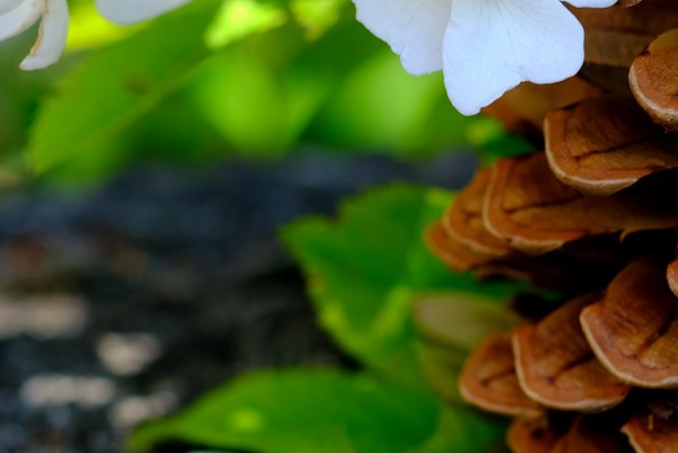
Question: Quick check: how far is the white flower petal at (508, 41) from the green leaf at (304, 417) in meters?
Answer: 0.080

Question: I need to know which is nearer the camera, the green leaf at (304, 417) or the white flower petal at (508, 41).
Answer: white flower petal

